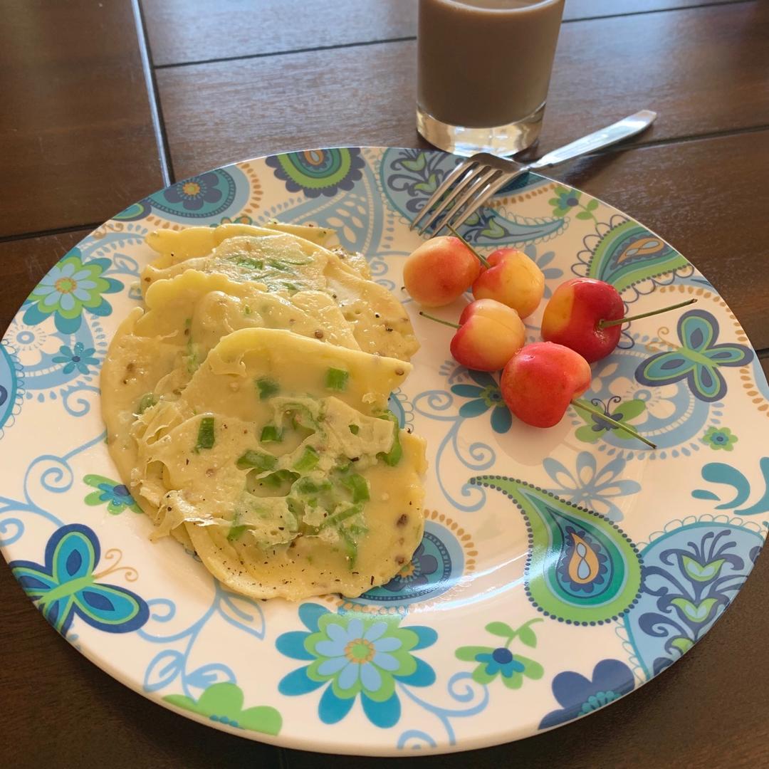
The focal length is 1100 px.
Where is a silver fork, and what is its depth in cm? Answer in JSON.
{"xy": [503, 171], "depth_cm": 42.6}
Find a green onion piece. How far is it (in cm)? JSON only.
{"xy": [396, 441], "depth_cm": 35.4}
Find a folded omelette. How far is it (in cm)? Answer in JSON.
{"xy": [268, 412], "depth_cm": 35.3}
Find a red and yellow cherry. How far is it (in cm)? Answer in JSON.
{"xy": [588, 317], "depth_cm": 38.0}
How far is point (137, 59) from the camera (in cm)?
50.3
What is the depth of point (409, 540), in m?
0.341
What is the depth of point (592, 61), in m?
0.516
